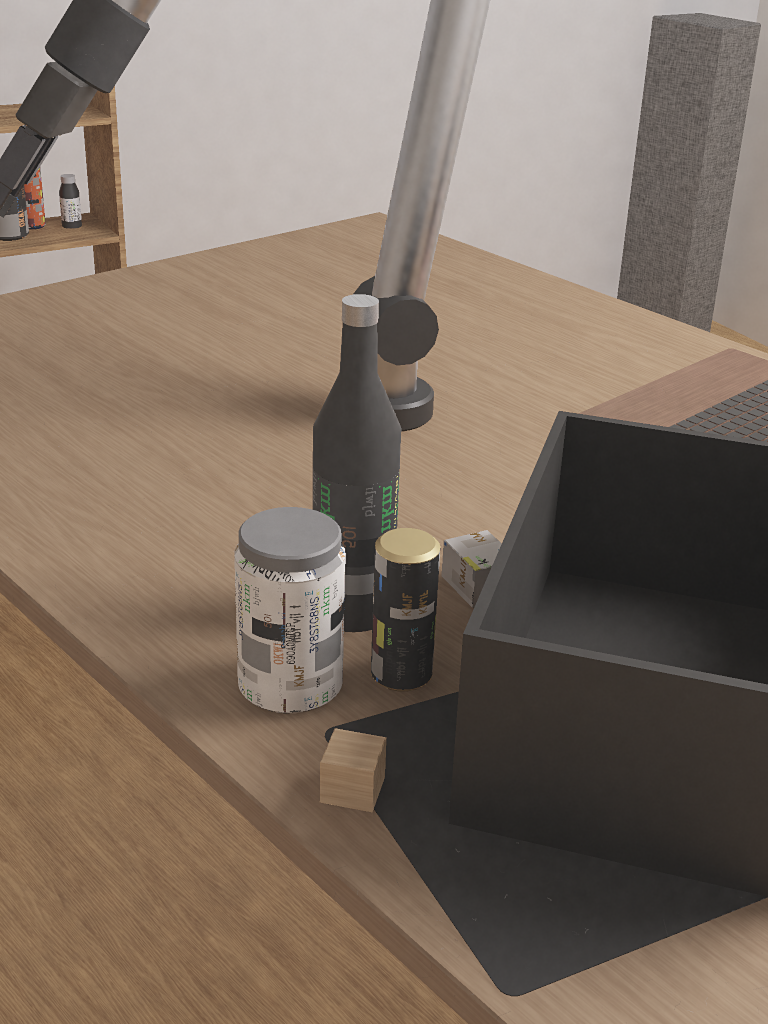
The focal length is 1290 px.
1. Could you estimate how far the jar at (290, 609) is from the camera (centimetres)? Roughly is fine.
Roughly 101 centimeters
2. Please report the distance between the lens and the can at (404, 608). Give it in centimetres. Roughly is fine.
Roughly 105 centimeters
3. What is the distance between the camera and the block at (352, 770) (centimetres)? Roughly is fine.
Roughly 95 centimeters
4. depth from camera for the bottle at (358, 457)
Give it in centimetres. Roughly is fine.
Roughly 108 centimeters
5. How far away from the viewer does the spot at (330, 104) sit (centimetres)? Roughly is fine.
Roughly 347 centimeters
